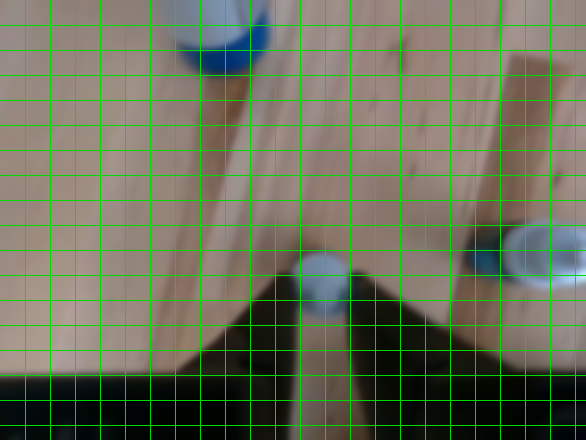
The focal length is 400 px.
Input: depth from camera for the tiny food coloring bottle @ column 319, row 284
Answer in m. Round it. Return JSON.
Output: {"value_m": 0.09}
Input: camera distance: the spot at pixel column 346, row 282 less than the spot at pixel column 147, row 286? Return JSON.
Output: {"value": true}
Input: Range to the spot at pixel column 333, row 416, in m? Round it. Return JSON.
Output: {"value_m": 0.13}
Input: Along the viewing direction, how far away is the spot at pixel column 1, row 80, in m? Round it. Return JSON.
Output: {"value_m": 0.14}
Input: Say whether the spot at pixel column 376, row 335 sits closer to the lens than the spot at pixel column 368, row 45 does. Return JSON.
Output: {"value": true}
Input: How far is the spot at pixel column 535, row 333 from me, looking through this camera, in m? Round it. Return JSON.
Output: {"value_m": 0.13}
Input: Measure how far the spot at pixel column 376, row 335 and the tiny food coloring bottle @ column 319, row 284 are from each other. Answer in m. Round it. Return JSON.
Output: {"value_m": 0.02}
